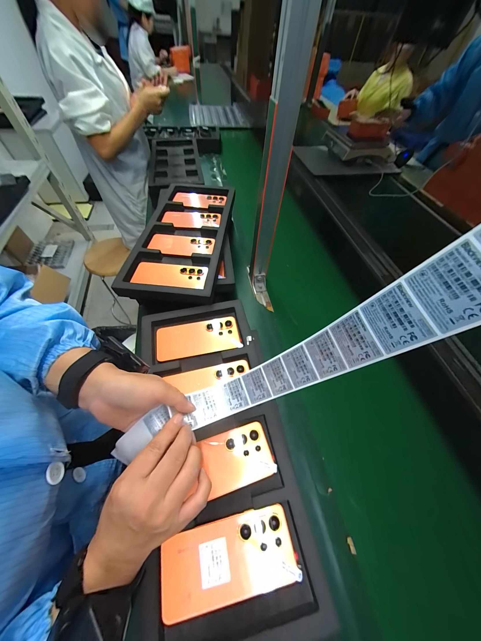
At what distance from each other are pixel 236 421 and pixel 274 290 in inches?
44.26

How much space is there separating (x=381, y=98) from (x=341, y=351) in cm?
263.9

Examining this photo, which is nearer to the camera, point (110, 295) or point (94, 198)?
point (110, 295)

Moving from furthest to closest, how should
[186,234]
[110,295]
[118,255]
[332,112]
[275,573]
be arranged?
[332,112] → [110,295] → [118,255] → [186,234] → [275,573]

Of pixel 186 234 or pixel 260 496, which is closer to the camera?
pixel 260 496

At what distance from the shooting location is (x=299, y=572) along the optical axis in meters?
0.271

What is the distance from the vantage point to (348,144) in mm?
1213

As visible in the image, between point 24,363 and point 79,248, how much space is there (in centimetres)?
168.4

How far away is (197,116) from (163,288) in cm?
146.5

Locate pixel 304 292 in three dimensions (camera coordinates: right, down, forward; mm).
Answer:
(401, -177, 1339)

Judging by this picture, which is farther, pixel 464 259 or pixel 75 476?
pixel 75 476

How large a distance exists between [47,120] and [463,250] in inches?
106.16

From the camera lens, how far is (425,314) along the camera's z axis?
131 mm

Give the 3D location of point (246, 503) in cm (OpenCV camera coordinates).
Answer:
(0.9, 26.3, 30.7)

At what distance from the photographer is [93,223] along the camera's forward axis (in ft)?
5.885

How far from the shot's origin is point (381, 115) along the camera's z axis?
1169mm

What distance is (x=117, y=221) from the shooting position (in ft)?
3.409

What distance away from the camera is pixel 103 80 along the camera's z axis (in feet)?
2.203

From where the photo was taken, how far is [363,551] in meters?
0.368

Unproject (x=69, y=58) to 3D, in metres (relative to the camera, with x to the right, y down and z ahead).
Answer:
(-0.481, -0.739, 0.601)

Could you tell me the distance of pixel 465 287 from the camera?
113 mm

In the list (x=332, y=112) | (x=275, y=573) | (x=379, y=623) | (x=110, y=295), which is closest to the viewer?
(x=275, y=573)

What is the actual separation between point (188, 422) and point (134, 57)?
2727 millimetres
